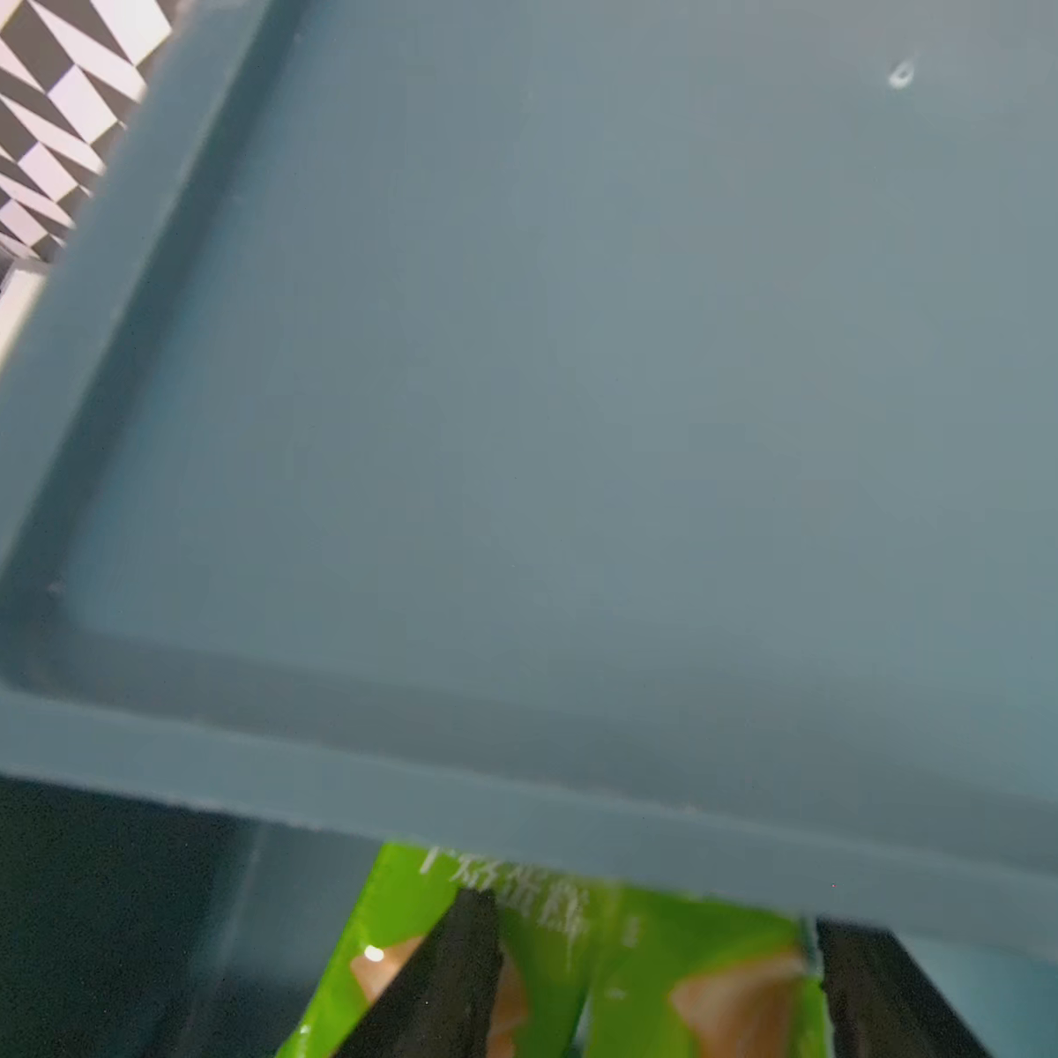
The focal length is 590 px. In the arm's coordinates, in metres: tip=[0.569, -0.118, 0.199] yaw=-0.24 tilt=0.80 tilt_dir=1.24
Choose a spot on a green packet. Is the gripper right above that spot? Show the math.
Green packet: pixel (701, 998)
Going straight down, the gripper lands at: (612, 890)
Error right in the image ≈ 0.011 m
Error up in the image ≈ -0.013 m
Image right, in the arm's axes = (cos(yaw), sin(yaw)) = (cos(-0.24), sin(-0.24)) = (0.971, -0.238)
Image up, in the arm's axes = (-sin(yaw), cos(yaw)) = (0.238, 0.971)
Move = error right × image right + error up × image up = 0.011 × (0.971, -0.238) + (-0.013) × (0.238, 0.971) = (0.008, -0.015) m
Goal = tip + move = (0.569, -0.118) + (0.008, -0.015) = (0.577, -0.133) m
Distance to move = √(0.008² + (-0.015)²) = 0.017 m
Lined up (within 0.02 m)? 0.017 < 0.02, so yes
